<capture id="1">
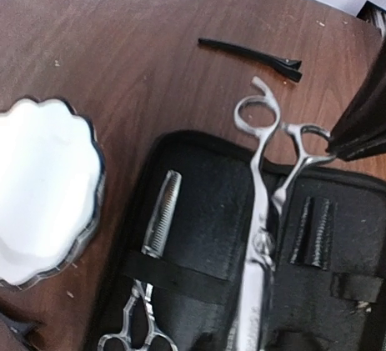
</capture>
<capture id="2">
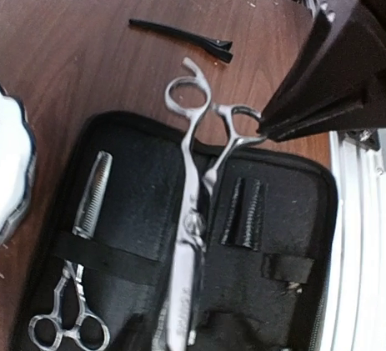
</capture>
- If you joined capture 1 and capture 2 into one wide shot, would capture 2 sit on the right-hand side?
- yes
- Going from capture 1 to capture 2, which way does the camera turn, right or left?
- right
